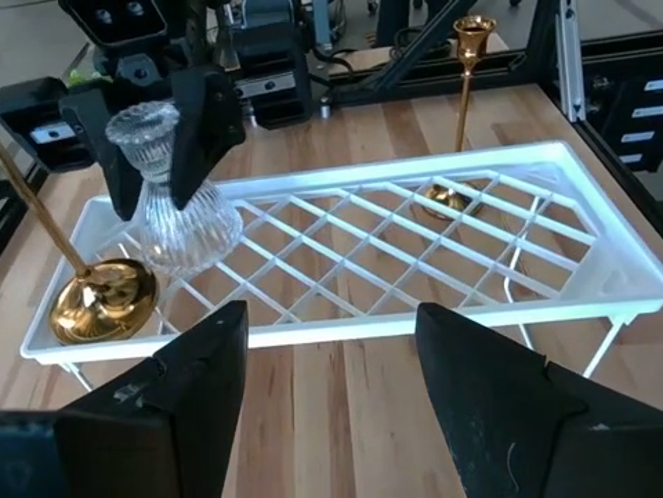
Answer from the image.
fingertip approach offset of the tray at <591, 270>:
0.14 meters
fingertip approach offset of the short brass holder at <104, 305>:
0.14 meters
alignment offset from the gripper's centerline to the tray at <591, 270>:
0.16 meters to the right, then 0.04 meters down
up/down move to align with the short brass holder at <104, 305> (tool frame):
0.06 meters down
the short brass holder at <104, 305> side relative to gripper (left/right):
Left
